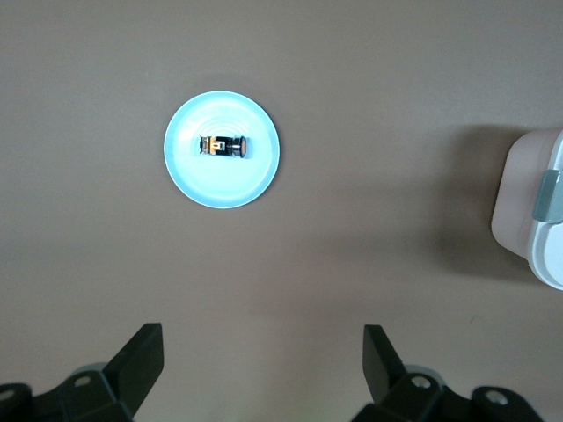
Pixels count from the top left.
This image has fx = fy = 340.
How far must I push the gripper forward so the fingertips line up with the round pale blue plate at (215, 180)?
Still 411 mm.
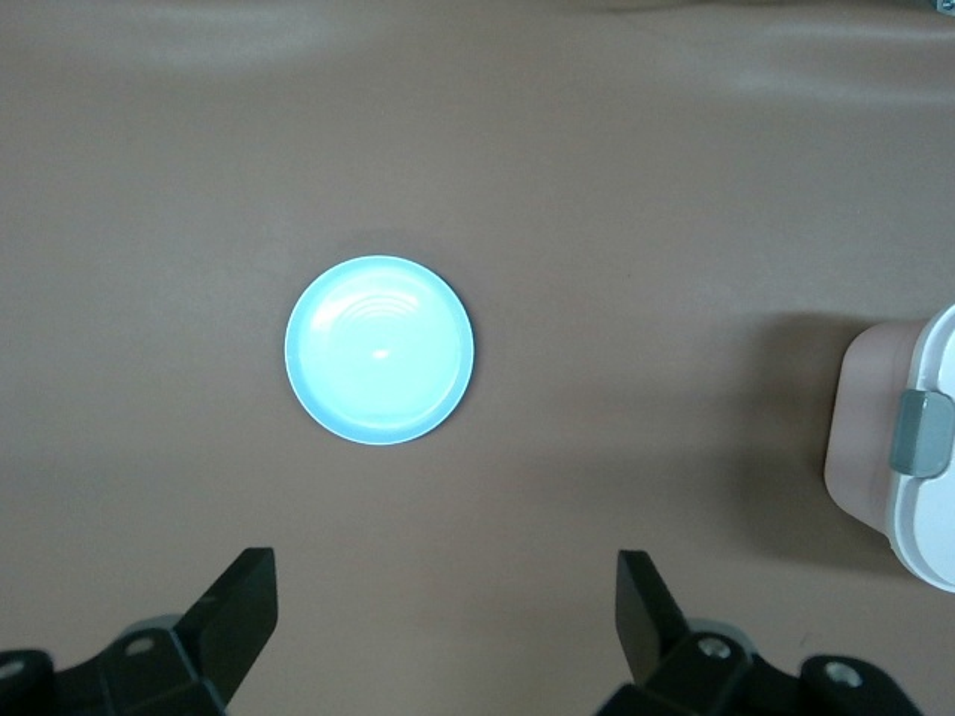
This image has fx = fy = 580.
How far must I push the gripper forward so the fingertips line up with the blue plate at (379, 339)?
Still 419 mm.
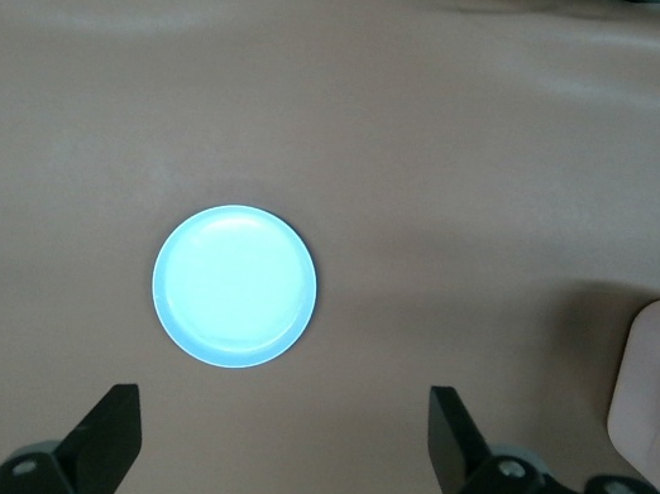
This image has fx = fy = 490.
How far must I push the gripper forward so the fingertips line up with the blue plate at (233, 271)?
Still 401 mm.
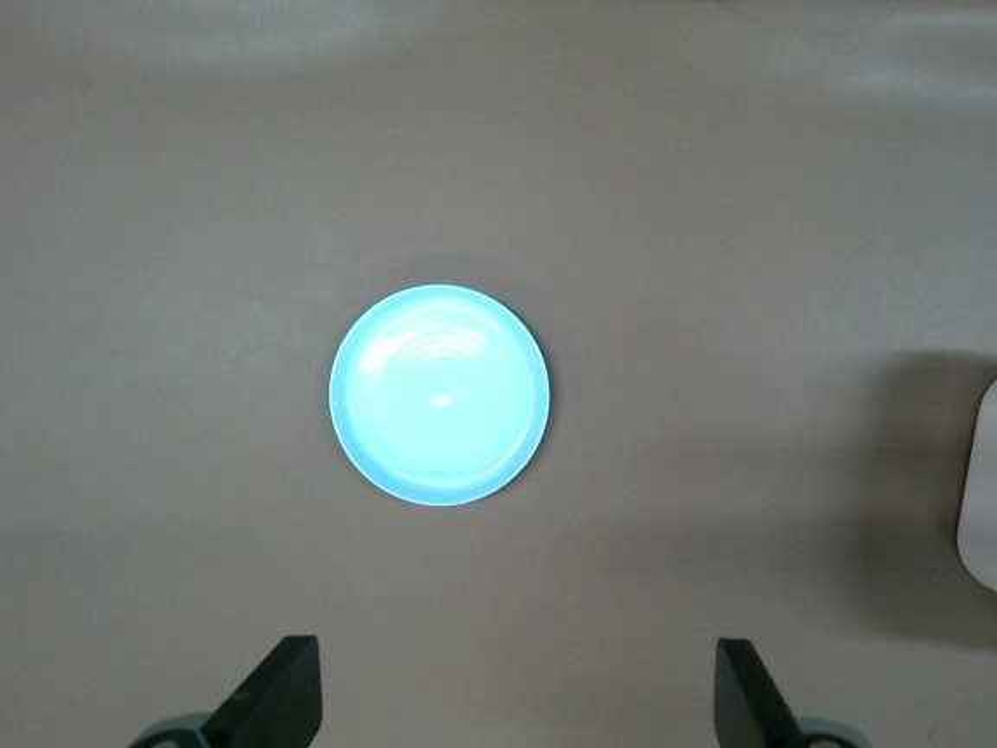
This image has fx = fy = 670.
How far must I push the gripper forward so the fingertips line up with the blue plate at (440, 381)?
Still 417 mm.
